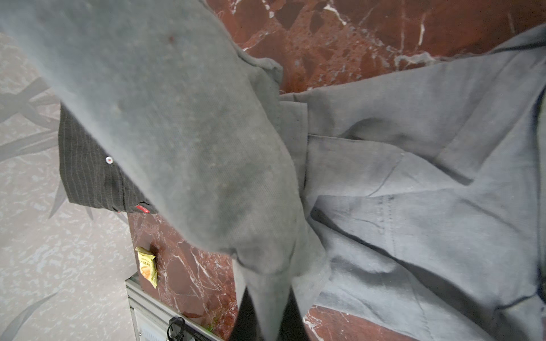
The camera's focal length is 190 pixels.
<question>Which is the more distant of the spot at pixel <485, 177> and the spot at pixel <144, 243>? Tell me briefly.</question>
<answer>Probably the spot at pixel <144, 243>.</answer>
<question>Estimate the distance that separates the spot at pixel <496, 330> and the spot at pixel <249, 290>. A rough figure will do. Tell me briefly.</question>
<answer>179 millimetres</answer>
<question>Which is at a greater distance from the camera, the spot at pixel <465, 278> or the spot at pixel <490, 164>? Tell me briefly.</question>
<answer>The spot at pixel <465, 278>, I'd say.</answer>
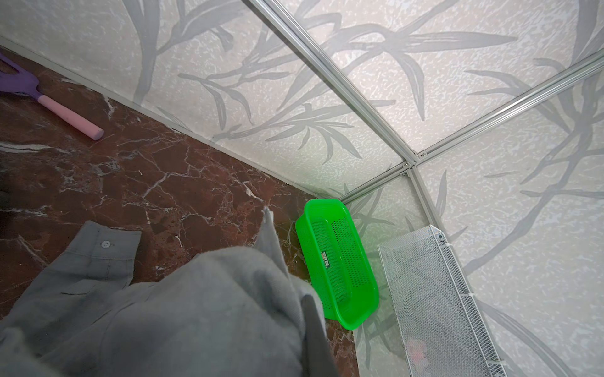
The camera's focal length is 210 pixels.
<question>Which is the more distant of the spot at pixel <546, 310> and the spot at pixel <396, 173>? Tell me briefly.</question>
<answer>Probably the spot at pixel <396, 173>.</answer>
<question>Estimate the distance that separates the spot at pixel <528, 121> and the spot at pixel <396, 173>. A rough figure will do. Tell me briefly.</question>
<answer>379 millimetres</answer>
<question>Which is at a greater distance from the camera, the spot at pixel <275, 64> or the spot at pixel <318, 232>? Tell me briefly.</question>
<answer>The spot at pixel <318, 232>, I'd say.</answer>
